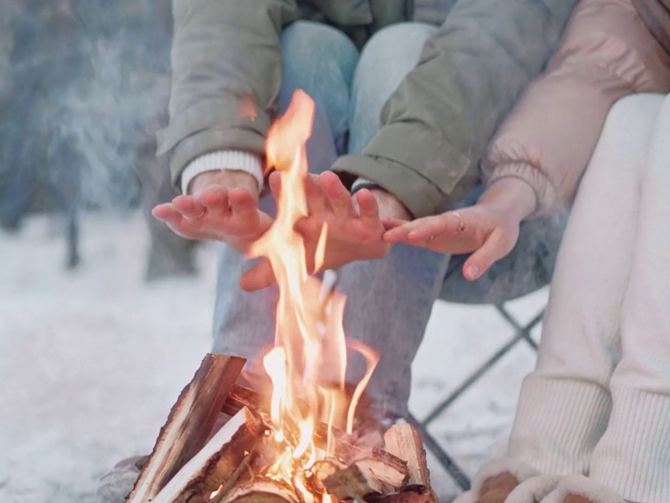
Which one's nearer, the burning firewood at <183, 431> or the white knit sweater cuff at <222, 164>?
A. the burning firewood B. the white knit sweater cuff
A
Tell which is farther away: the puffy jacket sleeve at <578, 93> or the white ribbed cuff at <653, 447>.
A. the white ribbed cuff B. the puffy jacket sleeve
B
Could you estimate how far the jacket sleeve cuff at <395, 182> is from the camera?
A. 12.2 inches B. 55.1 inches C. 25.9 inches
B
